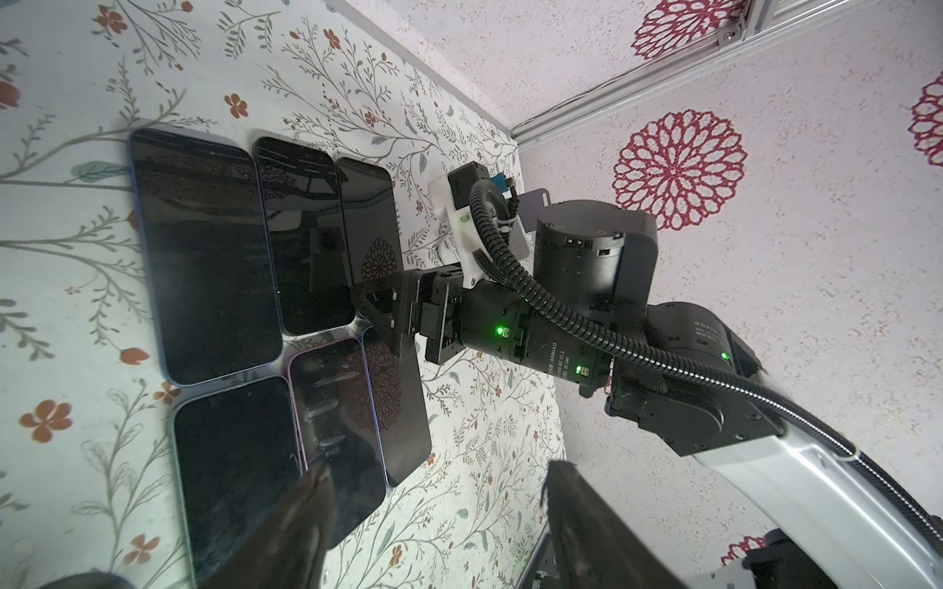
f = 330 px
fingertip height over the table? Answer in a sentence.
The drop is 189 mm.
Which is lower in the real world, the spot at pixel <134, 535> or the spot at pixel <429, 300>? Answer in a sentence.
It's the spot at pixel <134, 535>.
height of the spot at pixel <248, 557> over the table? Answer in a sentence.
It's 183 mm up.
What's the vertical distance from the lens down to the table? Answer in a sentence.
It's 252 mm up.
